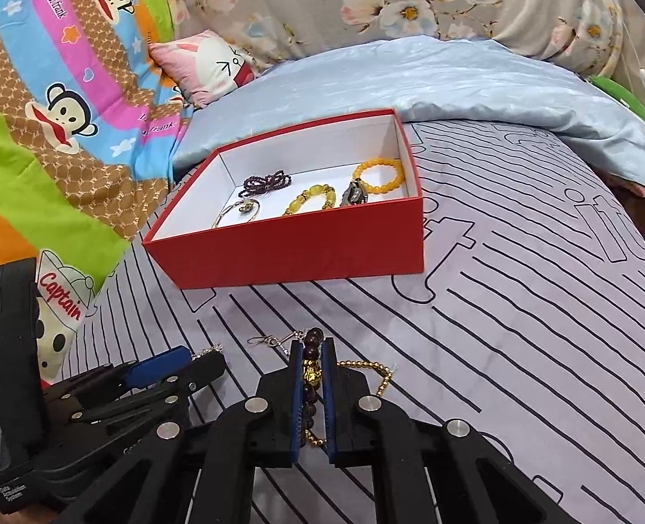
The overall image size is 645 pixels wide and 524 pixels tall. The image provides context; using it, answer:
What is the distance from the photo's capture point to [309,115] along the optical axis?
418 mm

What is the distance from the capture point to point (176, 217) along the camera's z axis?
26.3 centimetres

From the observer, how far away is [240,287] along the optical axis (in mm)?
241

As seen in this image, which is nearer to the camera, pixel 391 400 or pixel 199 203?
pixel 391 400

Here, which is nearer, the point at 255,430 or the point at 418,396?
the point at 255,430

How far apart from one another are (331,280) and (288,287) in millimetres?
35

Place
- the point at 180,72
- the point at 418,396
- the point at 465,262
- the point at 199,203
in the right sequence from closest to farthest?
the point at 418,396 < the point at 465,262 < the point at 199,203 < the point at 180,72

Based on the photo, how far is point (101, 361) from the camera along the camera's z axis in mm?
222

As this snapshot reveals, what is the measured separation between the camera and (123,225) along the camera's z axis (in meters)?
0.44

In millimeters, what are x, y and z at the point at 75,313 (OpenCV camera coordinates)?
(-355, 68, 290)

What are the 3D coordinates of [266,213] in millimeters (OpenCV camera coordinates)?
(-61, -53, 306)

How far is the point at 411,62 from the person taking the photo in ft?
2.12

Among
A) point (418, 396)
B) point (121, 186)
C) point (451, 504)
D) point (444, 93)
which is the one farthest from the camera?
point (121, 186)

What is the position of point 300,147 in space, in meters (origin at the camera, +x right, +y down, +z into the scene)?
(-0.025, -0.139, 0.326)

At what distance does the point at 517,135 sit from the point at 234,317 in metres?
0.43

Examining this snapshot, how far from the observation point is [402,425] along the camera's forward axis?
6.5cm

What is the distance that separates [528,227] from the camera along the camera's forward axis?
199 millimetres

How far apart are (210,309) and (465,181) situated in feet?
0.91

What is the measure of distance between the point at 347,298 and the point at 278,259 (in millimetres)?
58

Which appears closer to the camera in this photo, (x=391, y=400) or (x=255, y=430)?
(x=255, y=430)

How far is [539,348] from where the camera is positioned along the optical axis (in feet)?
0.45

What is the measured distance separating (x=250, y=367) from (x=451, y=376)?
13.3 cm

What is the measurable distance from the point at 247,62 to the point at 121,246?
97.1 cm
